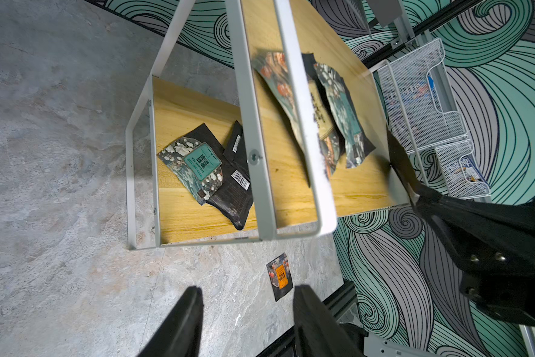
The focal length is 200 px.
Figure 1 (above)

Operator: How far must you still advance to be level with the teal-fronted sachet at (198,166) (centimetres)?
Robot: 18.1cm
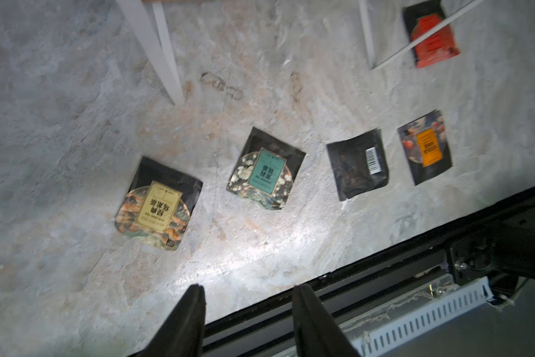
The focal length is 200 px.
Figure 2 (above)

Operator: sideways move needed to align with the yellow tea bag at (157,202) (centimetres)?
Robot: Left by 11.1cm
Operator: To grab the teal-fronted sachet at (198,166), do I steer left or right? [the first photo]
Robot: Left
